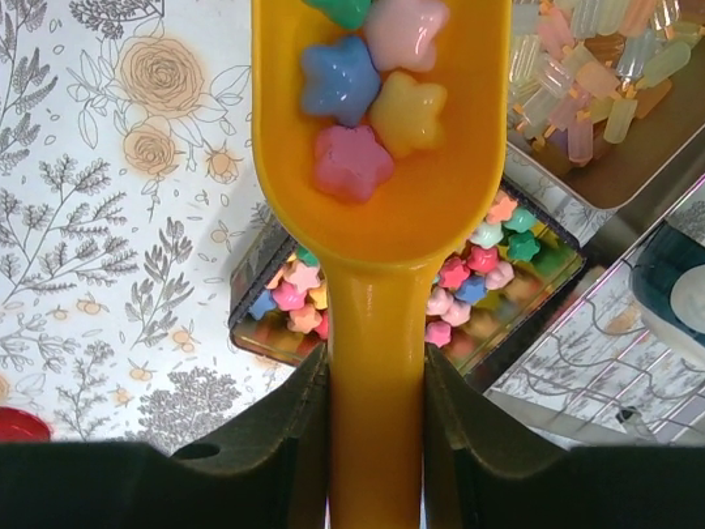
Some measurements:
Query: Would you mind estimating how wide the blue star candy seen at (344, 77) is? Report lengths in mm.
Result: 18 mm or so.
Query: Let me know the depth of the blue star candy seen at (344, 77). Report lengths in mm.
Result: Its depth is about 119 mm.
Query: Depth of the scoop seen at (380, 250) from the viewer? Report lengths in mm.
Result: I'd say 113 mm.
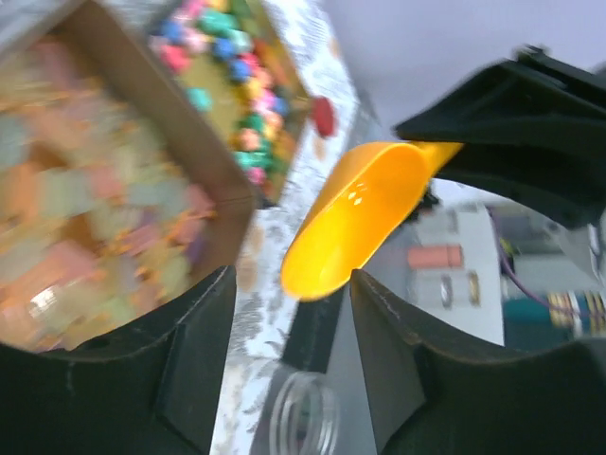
Query: Let me know the depth of the scoop seen at (373, 189). Report lengths in mm.
Result: Its depth is about 228 mm.
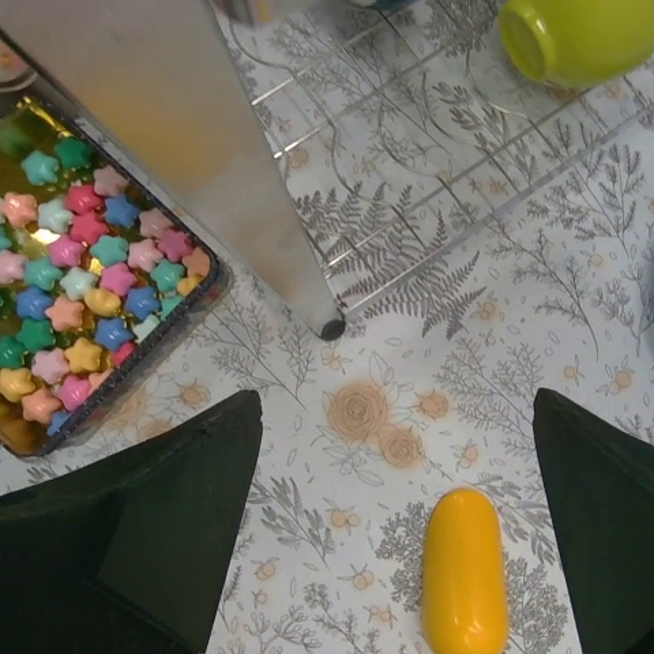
Query: Let me know the depth of the blue star candy seen at (112, 333). Report lengths in mm.
Result: Its depth is about 364 mm.
